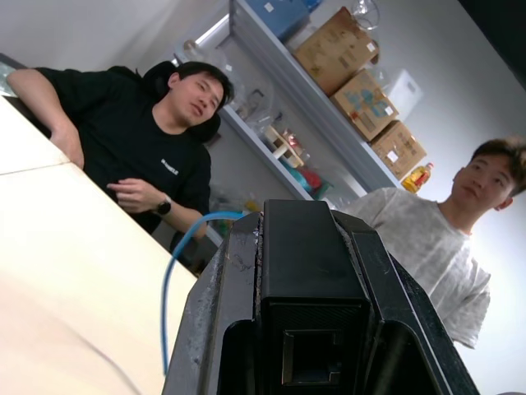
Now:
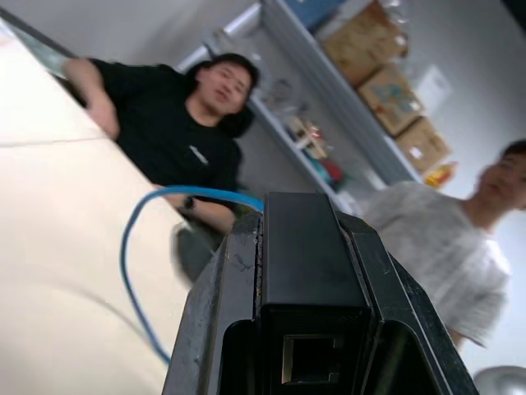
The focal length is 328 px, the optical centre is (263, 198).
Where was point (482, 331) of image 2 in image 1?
[468, 331]
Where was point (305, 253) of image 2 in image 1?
on the gripper
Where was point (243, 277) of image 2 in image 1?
on the gripper
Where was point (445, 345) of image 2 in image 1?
on the gripper
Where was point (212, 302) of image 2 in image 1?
on the gripper
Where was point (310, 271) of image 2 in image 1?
on the gripper
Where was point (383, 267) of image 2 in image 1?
on the gripper
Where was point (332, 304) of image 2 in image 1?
on the gripper
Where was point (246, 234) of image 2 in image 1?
on the gripper
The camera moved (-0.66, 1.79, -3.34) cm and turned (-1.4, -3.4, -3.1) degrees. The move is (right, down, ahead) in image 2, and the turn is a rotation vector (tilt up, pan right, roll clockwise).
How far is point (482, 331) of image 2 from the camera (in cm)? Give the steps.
Same point in image 1: (468, 331)
Lens distortion: small
With the camera's turn undone = (468, 331) rotated by (1.4, 3.4, 3.1) degrees = (486, 338)
Parallax in y = 338 − 331 = 7 px, too small to triangulate
Depth by eye ≈ 105.4 cm
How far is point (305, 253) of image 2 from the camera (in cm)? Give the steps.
Same point in image 1: it moves with the camera, so can't triangulate
Depth by eye ≈ 6.8 cm
